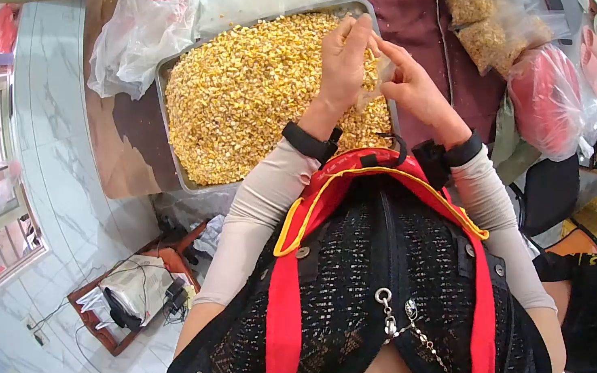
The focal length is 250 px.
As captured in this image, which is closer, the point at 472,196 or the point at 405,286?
the point at 405,286

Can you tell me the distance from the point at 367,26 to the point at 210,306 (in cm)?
31.3

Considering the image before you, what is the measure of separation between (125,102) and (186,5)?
389 millimetres

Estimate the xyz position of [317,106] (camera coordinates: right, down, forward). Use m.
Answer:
(0.021, -0.089, 0.266)

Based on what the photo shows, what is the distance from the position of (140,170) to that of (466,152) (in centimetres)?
85.7

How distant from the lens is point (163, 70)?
57.3cm

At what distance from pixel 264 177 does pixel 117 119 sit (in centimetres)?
72.9

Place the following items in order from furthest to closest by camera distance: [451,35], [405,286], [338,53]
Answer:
[451,35] → [338,53] → [405,286]

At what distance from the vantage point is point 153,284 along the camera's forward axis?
1044mm

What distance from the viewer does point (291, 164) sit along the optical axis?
29.8cm

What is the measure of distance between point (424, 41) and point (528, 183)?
2.847 feet

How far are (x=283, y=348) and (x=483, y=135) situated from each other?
67.2 cm

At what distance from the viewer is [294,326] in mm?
150

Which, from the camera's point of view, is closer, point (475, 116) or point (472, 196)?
point (472, 196)

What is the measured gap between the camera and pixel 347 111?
1.707ft

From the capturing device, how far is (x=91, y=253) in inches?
41.07

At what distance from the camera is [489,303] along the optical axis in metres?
0.120

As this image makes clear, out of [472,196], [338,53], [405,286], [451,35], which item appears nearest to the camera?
[405,286]

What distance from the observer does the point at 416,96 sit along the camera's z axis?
25.9 cm

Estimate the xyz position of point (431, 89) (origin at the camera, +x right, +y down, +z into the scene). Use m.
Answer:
(0.162, -0.117, 0.254)

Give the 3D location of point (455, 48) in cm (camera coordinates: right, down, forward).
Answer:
(40.3, -34.7, 46.7)

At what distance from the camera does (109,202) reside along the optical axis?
4.015 feet
